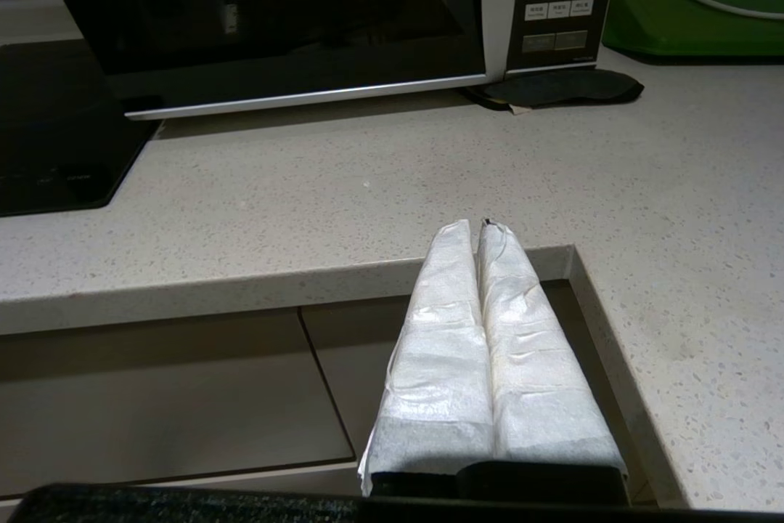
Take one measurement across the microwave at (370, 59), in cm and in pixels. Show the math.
Physical size ≈ 46.7 cm
Opposite edges: (97, 59), (595, 59)
Size in pixels = 595 - 97 = 498 px
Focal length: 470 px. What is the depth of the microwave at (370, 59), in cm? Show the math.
Distance from the camera = focal length * physical size / size in pixels = 470 * 46.7 / 498 = 44.1 cm
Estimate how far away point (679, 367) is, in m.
0.26
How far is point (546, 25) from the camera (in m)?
0.43
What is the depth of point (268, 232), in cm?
35.8
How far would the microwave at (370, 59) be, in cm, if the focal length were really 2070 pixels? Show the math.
Distance from the camera = focal length * physical size / size in pixels = 2070 * 46.7 / 498 = 194.1 cm
